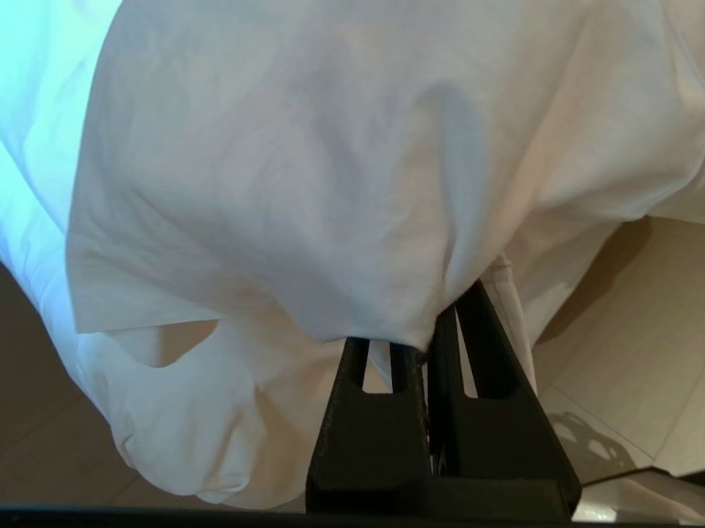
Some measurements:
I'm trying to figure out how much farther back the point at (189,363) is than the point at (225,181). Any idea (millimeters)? Something like 185 millimetres.
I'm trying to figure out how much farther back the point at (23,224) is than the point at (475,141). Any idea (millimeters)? Something like 261 millimetres.
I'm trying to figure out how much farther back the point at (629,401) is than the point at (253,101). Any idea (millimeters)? Something like 733 millimetres.
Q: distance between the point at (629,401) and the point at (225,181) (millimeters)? I'd say 942 millimetres.
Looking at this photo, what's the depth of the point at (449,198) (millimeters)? It's about 91 millimetres away.
